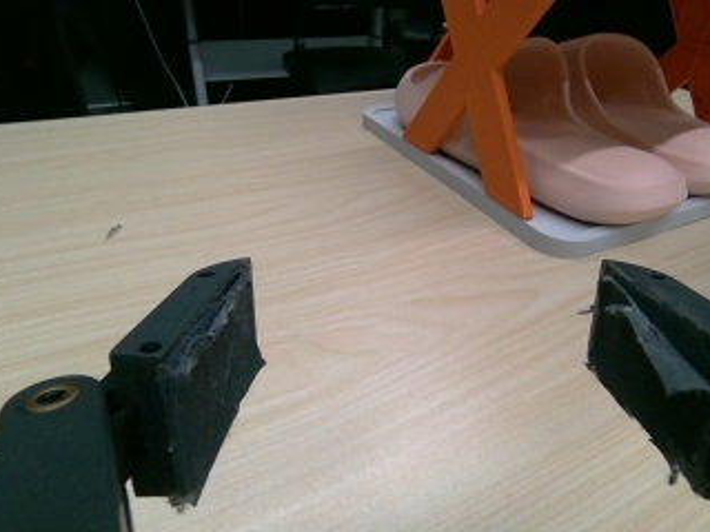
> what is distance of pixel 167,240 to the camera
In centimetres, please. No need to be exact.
Roughly 28 cm.
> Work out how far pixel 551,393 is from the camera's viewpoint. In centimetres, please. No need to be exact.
Estimated at 19 cm.
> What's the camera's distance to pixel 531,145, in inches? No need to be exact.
Somewhere near 12 in.
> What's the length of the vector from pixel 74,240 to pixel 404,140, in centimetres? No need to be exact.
Straight line: 24 cm.
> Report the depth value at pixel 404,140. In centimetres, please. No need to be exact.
Estimated at 39 cm.
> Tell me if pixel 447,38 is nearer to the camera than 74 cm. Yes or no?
yes
